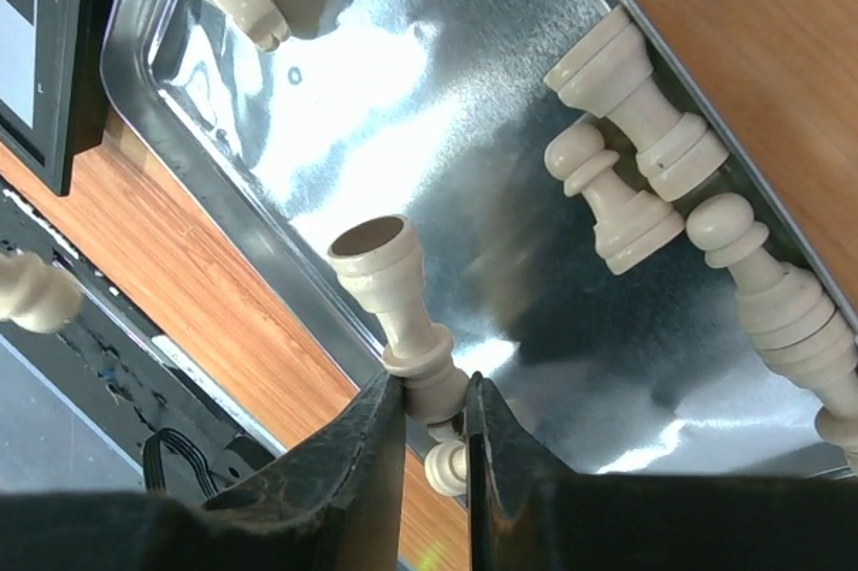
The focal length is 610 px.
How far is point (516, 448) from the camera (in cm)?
9.4
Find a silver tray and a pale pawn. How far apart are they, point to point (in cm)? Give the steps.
Silver tray: pixel (397, 116), depth ≈ 13.9 cm
Pale pawn: pixel (790, 319), depth ≈ 10.4 cm
Difference across the image ≈ 8.5 cm
Depth difference = 13.9 − 10.4 = 3.5 cm
Distance = √(difference across the image² + depth difference²) = √(8.5² + 3.5²) = 9.2 cm
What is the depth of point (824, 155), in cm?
10.3
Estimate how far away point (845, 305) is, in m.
0.103
